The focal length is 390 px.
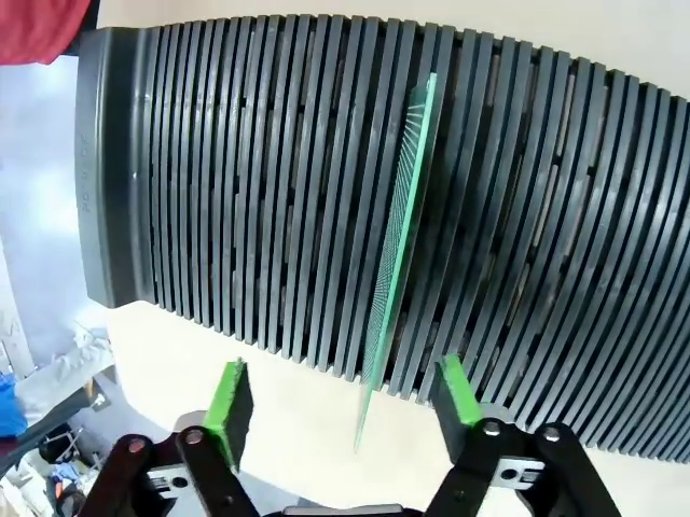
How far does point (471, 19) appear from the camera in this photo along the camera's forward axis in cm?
14.4

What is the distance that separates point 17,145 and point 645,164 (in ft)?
9.20

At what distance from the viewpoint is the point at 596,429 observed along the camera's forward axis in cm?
16.5

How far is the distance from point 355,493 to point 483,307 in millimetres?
196

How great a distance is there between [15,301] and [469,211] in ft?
11.01

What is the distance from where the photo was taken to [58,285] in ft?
6.46

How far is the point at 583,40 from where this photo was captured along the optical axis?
0.425 feet

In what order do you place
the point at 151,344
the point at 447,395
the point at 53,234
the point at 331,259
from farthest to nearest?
the point at 53,234 → the point at 151,344 → the point at 331,259 → the point at 447,395

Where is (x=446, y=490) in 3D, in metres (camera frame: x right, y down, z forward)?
(0.024, 0.054, 0.080)

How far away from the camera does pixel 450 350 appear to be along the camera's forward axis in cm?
18.0

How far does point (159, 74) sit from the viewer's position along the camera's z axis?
0.595 feet

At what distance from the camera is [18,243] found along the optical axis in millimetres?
2057

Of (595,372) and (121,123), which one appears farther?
(121,123)

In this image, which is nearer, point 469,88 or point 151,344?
point 469,88

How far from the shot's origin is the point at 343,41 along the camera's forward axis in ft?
0.50

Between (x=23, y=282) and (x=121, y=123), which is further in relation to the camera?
(x=23, y=282)

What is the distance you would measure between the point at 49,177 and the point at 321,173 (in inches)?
89.40

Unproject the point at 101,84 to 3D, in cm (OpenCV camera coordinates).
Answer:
(-13.6, -10.1, 17.2)

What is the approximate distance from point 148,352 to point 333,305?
205 millimetres

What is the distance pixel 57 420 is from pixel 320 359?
2675 mm

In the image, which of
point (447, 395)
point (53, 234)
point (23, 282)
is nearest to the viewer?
point (447, 395)

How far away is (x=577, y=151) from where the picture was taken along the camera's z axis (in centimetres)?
13.3

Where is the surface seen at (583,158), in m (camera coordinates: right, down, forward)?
(0.095, -0.042, 0.131)
